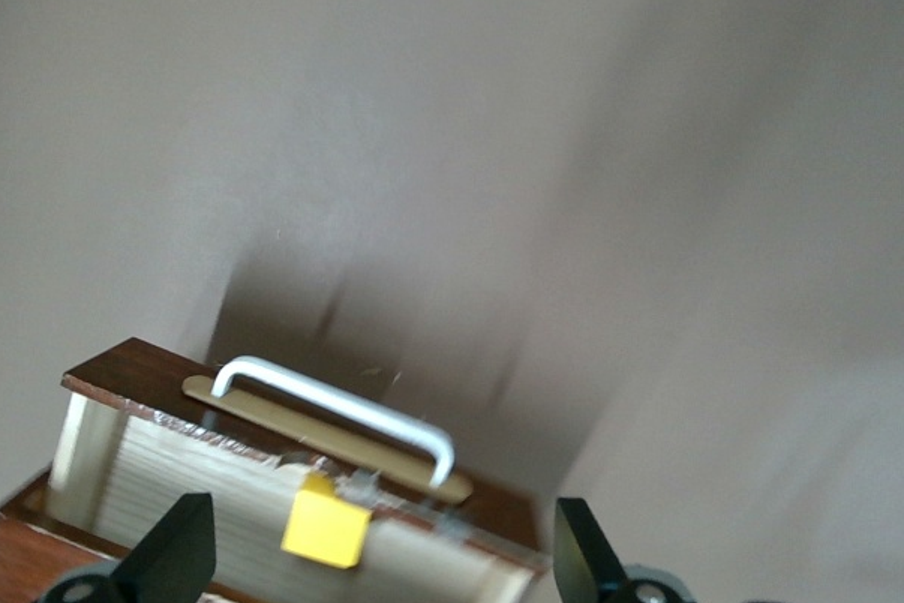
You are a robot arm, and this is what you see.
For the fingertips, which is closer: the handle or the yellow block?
the handle
